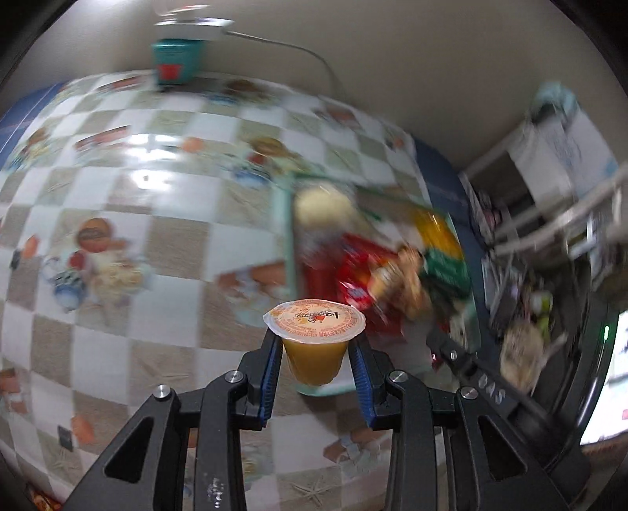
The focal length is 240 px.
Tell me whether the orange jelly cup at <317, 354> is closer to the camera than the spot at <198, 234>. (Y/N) Y
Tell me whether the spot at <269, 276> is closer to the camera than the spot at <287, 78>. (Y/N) Y
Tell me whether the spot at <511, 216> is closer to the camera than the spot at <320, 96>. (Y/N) N
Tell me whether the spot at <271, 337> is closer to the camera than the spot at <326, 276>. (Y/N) Y
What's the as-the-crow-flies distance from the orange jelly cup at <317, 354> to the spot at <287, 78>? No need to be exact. ~48 centimetres
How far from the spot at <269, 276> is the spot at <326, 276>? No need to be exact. ~6 centimetres
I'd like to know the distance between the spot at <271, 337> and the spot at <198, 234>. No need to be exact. ~16 centimetres
